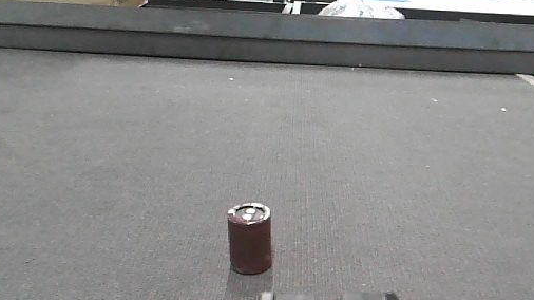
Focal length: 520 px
**Looking at the cylindrical capacitor, how wide is it, in cm?**
2.9

**Checking: how far is the cylindrical capacitor from my camera right now, in cm?**
36.1

**How long is it, the cylindrical capacitor, in cm?**
5.1

